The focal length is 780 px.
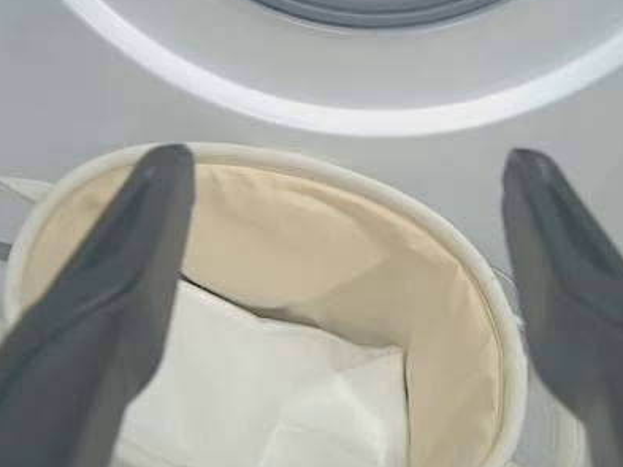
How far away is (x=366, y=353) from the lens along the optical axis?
0.63 metres

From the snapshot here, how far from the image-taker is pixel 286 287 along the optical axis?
0.62m

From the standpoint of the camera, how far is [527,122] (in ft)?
1.72

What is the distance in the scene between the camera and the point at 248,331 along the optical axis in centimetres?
62.7

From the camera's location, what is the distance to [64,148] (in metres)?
0.60

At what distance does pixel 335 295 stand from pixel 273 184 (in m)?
0.11

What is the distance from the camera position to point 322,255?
60.3 centimetres

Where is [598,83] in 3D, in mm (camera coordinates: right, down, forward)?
(191, -98, 495)

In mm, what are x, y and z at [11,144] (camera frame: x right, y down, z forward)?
(-226, -68, 602)

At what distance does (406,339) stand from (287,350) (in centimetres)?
9.2

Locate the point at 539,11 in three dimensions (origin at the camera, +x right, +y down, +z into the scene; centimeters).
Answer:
(15.0, -14.4, 48.6)

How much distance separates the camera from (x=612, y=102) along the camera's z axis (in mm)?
505

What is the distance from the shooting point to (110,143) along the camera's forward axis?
0.59 meters

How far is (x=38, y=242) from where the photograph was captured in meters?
0.46

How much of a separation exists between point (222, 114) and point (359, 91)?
0.10 m
